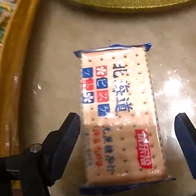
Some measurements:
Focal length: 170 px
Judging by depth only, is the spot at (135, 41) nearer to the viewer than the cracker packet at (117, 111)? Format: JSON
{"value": false}

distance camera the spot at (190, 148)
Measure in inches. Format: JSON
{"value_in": 3.1}

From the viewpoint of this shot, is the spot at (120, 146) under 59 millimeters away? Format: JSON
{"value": false}

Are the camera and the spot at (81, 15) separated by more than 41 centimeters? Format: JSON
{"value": false}

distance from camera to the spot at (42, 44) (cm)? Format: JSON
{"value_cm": 20.8}

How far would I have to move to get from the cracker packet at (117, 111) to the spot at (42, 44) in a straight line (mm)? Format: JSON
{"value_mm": 152}

